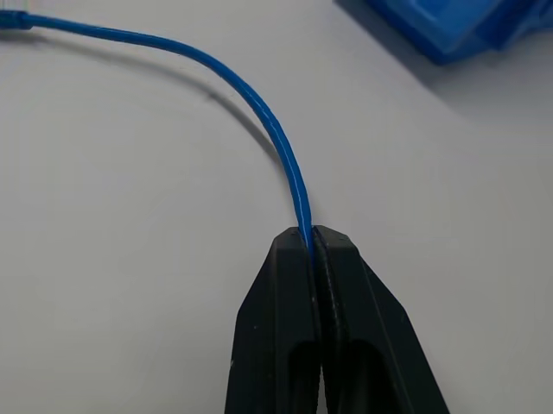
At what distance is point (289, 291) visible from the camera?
0.067 m

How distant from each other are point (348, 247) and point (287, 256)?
0.047 feet

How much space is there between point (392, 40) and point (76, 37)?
6.60 inches

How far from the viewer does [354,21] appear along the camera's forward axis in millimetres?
202

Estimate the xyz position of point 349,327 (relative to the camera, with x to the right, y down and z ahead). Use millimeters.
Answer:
(14, 22, 60)

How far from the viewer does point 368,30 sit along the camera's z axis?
19.9 centimetres

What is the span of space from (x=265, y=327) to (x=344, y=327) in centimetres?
1.4

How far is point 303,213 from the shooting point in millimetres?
97

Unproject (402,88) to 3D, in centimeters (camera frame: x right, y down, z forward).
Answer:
(6.8, -6.2, 17.7)

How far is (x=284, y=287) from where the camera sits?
0.067 meters

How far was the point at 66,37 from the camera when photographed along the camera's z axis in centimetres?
16.0

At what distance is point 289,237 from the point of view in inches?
3.38

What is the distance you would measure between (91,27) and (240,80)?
0.083 metres

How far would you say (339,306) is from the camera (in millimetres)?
65

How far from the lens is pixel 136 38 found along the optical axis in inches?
5.75

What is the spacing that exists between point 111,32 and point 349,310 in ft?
0.505

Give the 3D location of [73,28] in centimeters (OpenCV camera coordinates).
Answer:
(-8.9, -8.0, 15.1)
